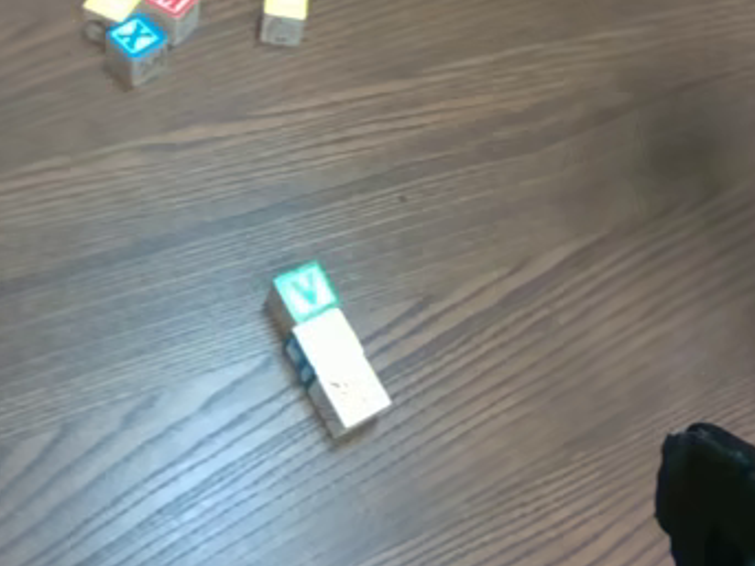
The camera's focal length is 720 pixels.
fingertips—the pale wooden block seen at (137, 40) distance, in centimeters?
Approximately 41.4 centimeters
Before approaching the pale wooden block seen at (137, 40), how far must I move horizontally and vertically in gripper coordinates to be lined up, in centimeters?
Left: 9.7 centimeters / down: 3.6 centimeters
